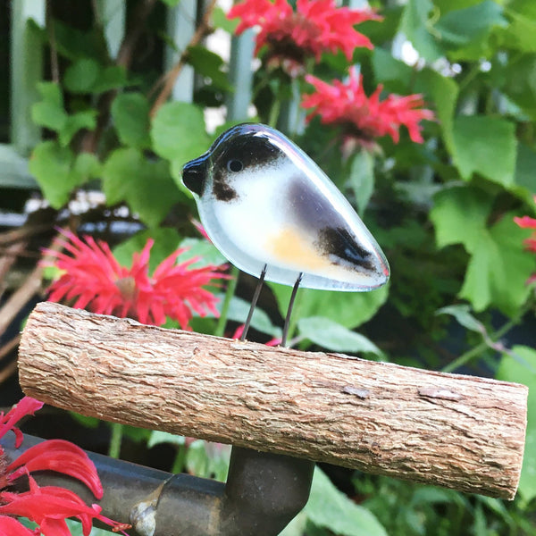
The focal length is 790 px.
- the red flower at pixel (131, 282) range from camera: 26.3 cm
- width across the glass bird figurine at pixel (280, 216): 5.6 cm
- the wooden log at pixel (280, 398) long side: 12.9 cm
